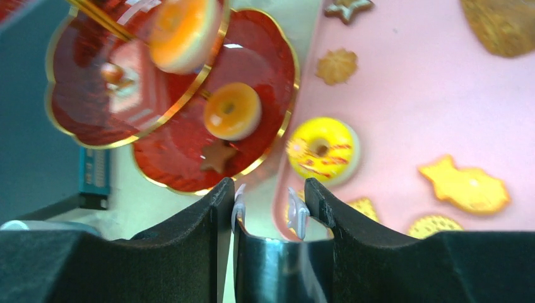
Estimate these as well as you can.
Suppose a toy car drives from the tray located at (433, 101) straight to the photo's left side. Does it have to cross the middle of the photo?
yes
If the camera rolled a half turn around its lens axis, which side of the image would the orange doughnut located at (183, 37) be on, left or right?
right
